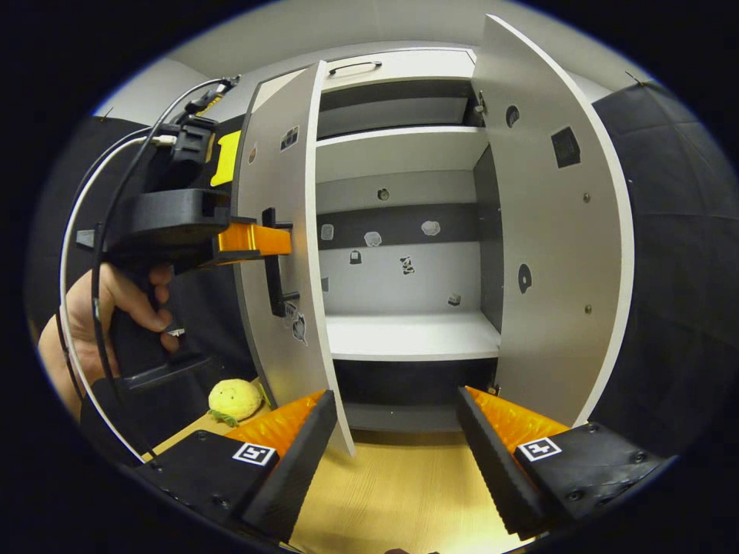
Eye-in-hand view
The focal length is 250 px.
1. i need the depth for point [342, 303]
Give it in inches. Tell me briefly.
The distance between the lens and point [342, 303] is 28.9 in.
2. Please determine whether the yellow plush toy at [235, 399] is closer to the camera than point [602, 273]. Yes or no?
No
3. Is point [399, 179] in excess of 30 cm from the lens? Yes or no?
Yes
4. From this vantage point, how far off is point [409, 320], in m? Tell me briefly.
The distance between the lens and point [409, 320] is 0.612 m.
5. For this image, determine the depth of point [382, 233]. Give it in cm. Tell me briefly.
Point [382, 233] sits 67.3 cm from the camera.
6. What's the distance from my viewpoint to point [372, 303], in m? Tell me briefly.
The camera sees point [372, 303] at a depth of 0.711 m.
